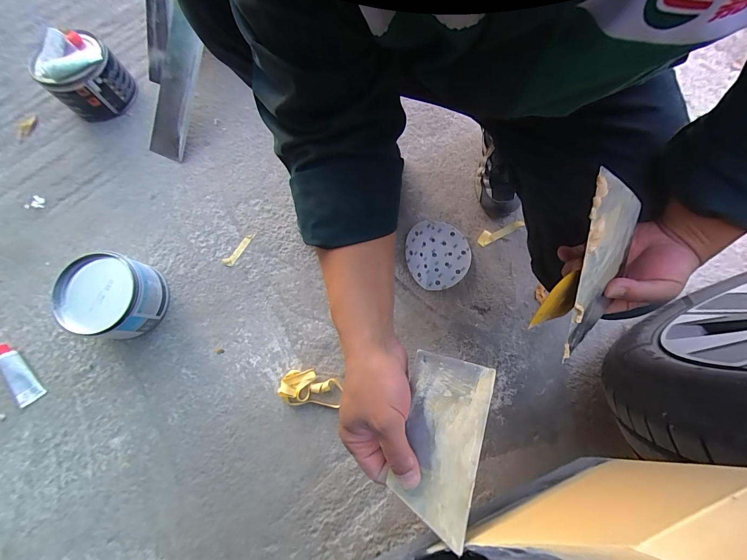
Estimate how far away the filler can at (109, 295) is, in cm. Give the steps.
Edge pixels: (52, 295), (169, 295)
Physical size ≈ 21.9 cm
Apparent size = 169 - 52 = 117 px
Focal length ≈ 320 px
Distance from the camera = focal length × physical size / apparent size = 320 × 21.9 / 117 = 59.9 cm
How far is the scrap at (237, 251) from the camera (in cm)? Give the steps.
Edge pixels: (255, 235), (225, 265)
Physical size ≈ 9.0 cm
Apparent size = √((255 - 225)² + (265 - 235)²) = 42 px
Distance from the camera = focal length × physical size / apparent size = 320 × 9.0 / 42 = 68.6 cm
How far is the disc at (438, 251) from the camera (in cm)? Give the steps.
Edge pixels: (436, 220), (436, 291)
Physical size ≈ 14.6 cm
Apparent size = 291 - 220 = 71 px
Distance from the camera = focal length × physical size / apparent size = 320 × 14.6 / 71 = 65.8 cm
